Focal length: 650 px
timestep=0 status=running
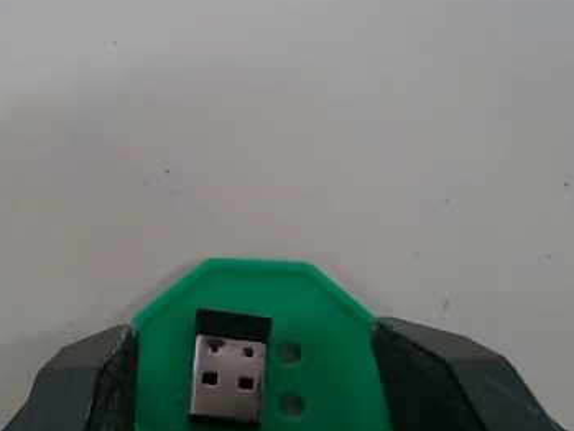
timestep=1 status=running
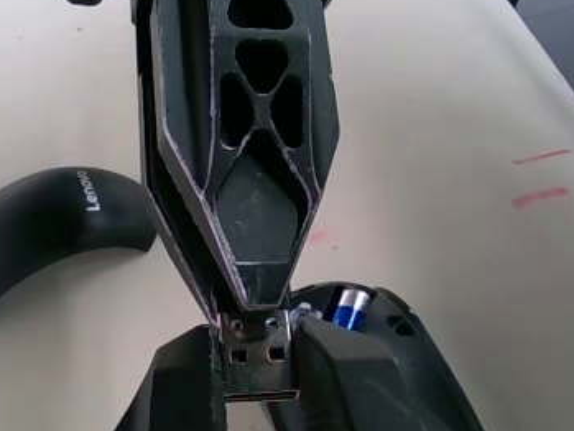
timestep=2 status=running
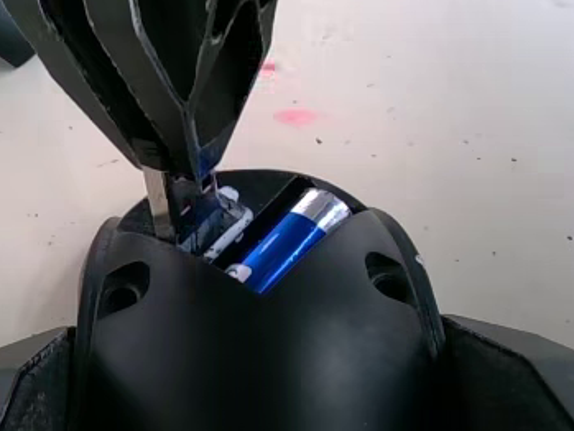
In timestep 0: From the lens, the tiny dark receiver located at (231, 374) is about 0.11 m away.
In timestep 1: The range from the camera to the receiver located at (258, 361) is 0.10 m.
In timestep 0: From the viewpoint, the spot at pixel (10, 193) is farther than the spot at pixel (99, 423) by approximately 0.06 m.
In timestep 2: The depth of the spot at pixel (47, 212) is 0.13 m.
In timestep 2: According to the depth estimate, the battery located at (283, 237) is 0.11 m from the camera.
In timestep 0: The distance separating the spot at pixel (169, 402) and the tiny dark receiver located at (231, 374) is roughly 0.01 m.
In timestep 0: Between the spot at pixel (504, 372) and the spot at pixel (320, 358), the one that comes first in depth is the spot at pixel (504, 372).
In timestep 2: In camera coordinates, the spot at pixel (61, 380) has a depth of 0.08 m.
